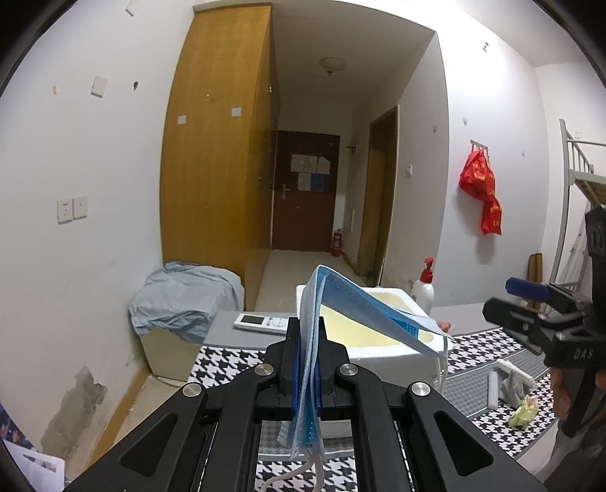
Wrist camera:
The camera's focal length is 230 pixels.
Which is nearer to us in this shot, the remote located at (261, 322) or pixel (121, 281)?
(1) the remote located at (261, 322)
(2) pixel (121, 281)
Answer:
(1) the remote located at (261, 322)
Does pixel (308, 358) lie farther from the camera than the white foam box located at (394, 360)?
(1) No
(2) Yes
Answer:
(1) No
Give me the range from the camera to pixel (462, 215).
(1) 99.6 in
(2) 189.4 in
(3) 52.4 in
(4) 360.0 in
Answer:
(3) 52.4 in
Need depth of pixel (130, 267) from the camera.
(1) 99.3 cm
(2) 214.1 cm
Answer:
(1) 99.3 cm
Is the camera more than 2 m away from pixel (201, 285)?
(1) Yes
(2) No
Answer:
(2) No
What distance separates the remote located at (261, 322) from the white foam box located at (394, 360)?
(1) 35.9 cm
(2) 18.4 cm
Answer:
(1) 35.9 cm
